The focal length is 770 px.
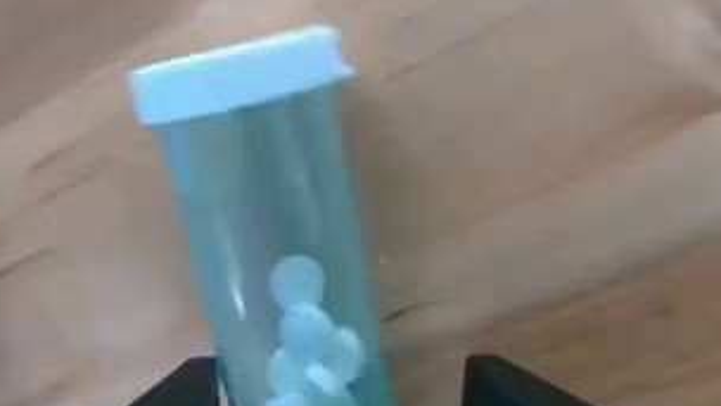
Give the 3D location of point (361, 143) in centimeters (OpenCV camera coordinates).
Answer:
(0.0, -0.8, 11.3)

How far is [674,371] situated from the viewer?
10.9 cm

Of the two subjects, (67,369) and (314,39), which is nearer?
(314,39)

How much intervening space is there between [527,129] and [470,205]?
0.51 inches

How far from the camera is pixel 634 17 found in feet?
0.337

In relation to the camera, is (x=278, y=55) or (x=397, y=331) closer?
(x=278, y=55)

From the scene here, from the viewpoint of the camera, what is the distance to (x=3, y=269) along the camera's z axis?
0.131 meters

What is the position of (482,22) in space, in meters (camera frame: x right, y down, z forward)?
(0.016, -0.024, 0.107)

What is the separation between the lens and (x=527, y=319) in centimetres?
11.2

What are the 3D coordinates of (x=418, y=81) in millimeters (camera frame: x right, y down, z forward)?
(8, -17, 110)

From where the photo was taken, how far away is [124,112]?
0.120 meters

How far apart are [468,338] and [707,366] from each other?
0.032 metres

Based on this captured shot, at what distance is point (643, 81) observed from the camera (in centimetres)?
10.4

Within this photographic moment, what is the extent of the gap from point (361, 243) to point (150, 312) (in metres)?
0.039

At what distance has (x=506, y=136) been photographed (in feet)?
0.356

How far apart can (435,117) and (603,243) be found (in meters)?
0.029

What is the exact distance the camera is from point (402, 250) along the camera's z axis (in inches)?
4.51

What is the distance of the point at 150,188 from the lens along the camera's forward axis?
122 millimetres

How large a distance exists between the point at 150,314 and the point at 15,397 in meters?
0.035

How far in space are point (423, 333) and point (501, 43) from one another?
4.3cm
